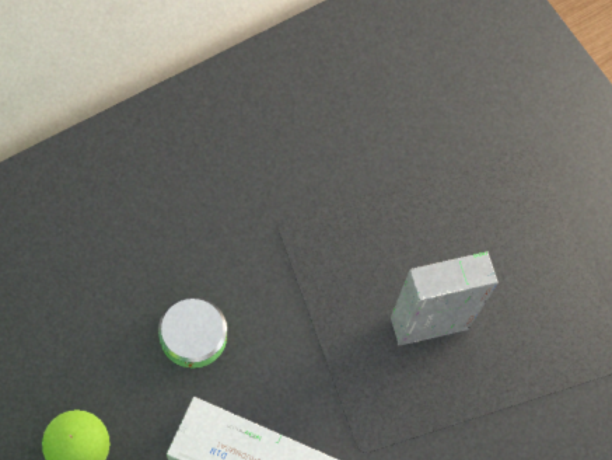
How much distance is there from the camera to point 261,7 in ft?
5.248

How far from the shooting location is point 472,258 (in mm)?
1277

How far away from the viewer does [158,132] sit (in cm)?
151.7

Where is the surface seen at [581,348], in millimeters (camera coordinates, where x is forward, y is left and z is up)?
(1429, -345, -149)

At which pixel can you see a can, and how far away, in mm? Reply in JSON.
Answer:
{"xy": [192, 333], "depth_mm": 1375}

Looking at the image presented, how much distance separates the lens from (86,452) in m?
1.278

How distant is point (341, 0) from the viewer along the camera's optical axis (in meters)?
1.610

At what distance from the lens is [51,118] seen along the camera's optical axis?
60.51 inches

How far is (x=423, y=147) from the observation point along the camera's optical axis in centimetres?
152.8

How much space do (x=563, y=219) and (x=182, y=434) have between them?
0.578 metres

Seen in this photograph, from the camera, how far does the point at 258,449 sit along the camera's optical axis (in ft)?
4.224

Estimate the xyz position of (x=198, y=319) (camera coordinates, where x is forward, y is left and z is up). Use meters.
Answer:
(1.382, 0.134, -0.110)
